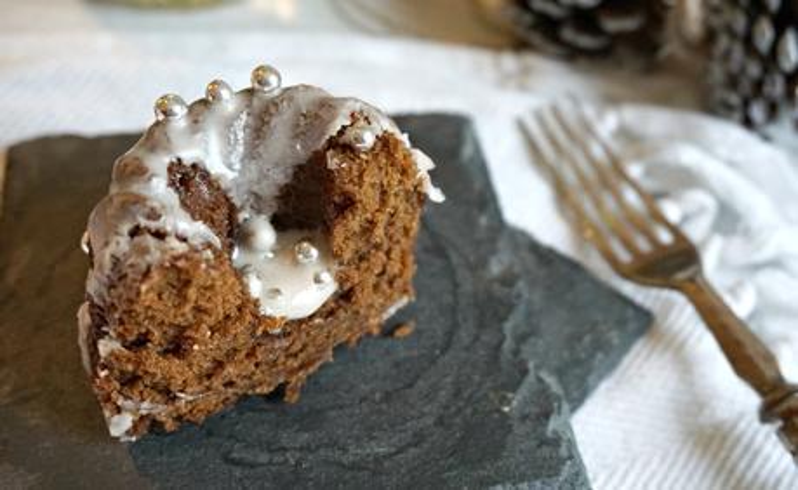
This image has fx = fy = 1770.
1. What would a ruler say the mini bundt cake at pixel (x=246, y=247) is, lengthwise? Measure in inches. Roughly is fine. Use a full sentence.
Measured along its longest side, the mini bundt cake at pixel (x=246, y=247) is about 3 inches.
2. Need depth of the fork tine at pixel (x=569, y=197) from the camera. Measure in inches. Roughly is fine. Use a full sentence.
The scene depth at the fork tine at pixel (x=569, y=197) is 18 inches.
